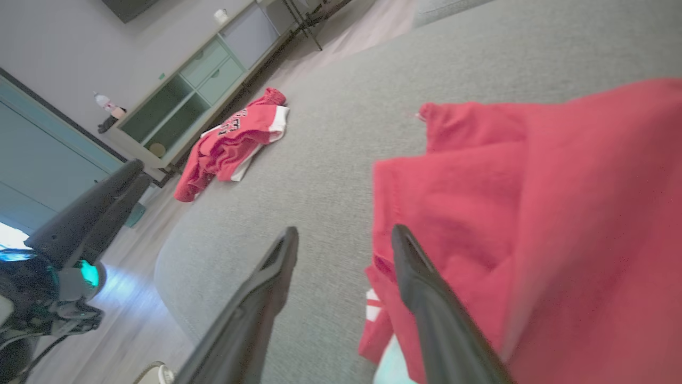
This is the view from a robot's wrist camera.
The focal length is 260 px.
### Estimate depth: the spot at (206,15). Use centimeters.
Close to 211.2 cm.

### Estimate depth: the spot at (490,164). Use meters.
Approximately 0.106 m.

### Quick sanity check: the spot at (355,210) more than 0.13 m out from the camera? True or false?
True.

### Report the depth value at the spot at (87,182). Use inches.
I'd estimate 69.9 in.

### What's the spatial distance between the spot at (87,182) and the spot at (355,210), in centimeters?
I'd say 239.1 cm.

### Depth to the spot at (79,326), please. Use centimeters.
Estimated at 16.2 cm.

